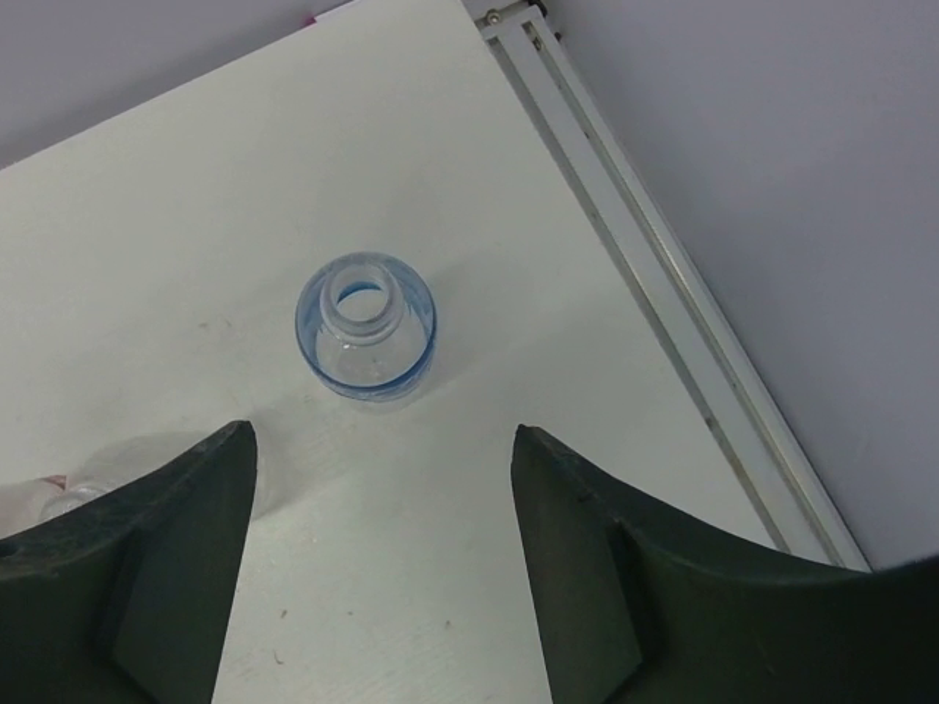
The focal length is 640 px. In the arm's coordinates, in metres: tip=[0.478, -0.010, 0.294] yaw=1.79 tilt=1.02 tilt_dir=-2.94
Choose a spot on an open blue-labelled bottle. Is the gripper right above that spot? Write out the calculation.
Open blue-labelled bottle: pixel (364, 330)
Where the gripper would land: (378, 438)
Offset right in the image: about -0.007 m
Offset up in the image: about 0.039 m
Image right, in the arm's axes = (cos(yaw), sin(yaw)) = (cos(1.79), sin(1.79)) = (-0.217, 0.976)
Image up, in the arm's axes = (-sin(yaw), cos(yaw)) = (-0.976, -0.217)
Move = offset right * image right + offset up * image up = -0.007 * (-0.217, 0.976) + 0.039 * (-0.976, -0.217) = (-0.037, -0.015) m
New position = tip + move = (0.478, -0.010) + (-0.037, -0.015) = (0.441, -0.025) m
Distance to move = sqrt((-0.037)^2 + (-0.015)^2) = 0.040 m
Lined up (within 0.02 m)? 0.040 >= 0.02, so no
